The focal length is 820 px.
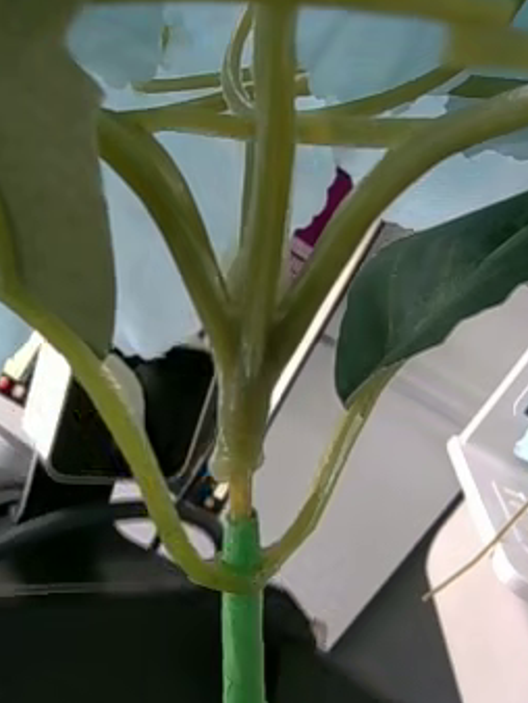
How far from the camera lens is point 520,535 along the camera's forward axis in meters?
0.706

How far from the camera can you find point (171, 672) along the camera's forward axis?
0.613 ft

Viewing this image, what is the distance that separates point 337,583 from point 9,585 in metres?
2.682

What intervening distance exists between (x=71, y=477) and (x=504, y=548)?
1.767 feet

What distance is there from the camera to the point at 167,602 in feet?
0.639

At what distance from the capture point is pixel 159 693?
18.3 centimetres

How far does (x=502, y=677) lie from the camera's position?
2.515 feet

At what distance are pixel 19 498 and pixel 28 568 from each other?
1.77 inches

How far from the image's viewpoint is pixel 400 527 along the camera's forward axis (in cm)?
268.2

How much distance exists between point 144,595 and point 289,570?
102.91 inches

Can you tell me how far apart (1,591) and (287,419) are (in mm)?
2280

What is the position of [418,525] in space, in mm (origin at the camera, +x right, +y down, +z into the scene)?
(510, 576, 2683)

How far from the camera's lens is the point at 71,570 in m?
0.211

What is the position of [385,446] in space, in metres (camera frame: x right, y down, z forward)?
(0.378, 0.298, 2.555)

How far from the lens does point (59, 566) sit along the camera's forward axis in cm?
21.3

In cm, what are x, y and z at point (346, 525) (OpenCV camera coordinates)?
(26.9, 57.2, 266.1)

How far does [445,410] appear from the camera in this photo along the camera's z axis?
2457mm

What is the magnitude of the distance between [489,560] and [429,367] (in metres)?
1.516
